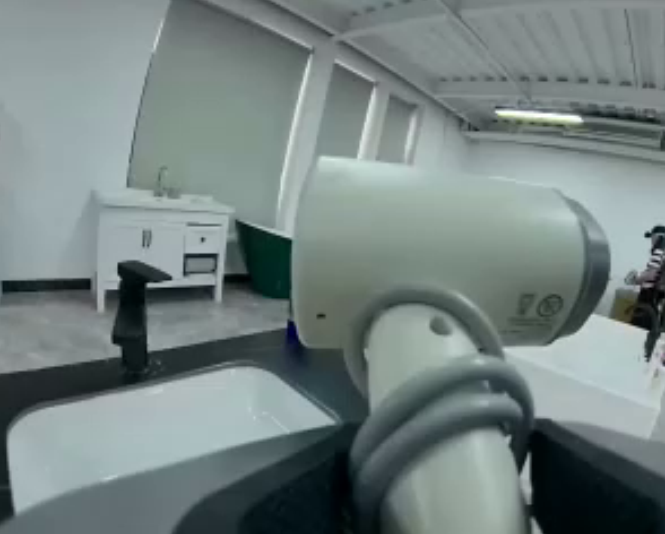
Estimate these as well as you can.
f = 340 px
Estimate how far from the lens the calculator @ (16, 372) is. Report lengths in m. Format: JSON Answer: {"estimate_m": null}
How far into the scene is the white hair dryer @ (444, 277), counting from the camera in m? Format: JSON Answer: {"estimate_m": 0.09}
